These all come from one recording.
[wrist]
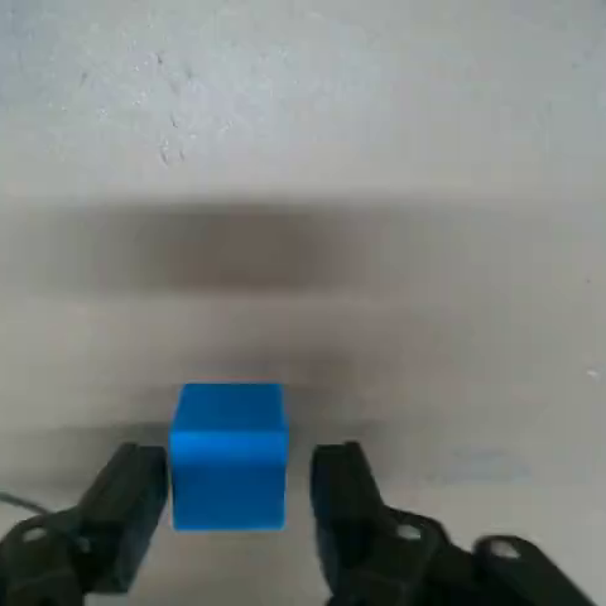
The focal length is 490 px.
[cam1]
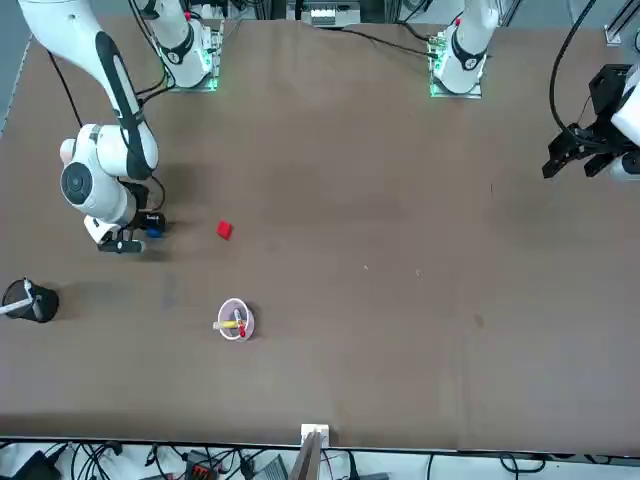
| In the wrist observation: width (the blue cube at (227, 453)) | 34 mm |
